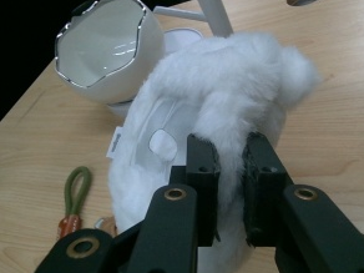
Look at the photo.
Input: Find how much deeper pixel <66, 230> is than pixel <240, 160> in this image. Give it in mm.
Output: About 179 millimetres
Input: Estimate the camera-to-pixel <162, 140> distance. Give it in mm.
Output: About 123 millimetres
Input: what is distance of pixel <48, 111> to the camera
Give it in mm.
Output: About 481 millimetres
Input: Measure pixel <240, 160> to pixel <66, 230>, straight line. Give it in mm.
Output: About 237 millimetres
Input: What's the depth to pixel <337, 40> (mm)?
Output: About 272 millimetres
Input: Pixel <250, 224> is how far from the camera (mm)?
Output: About 80 millimetres
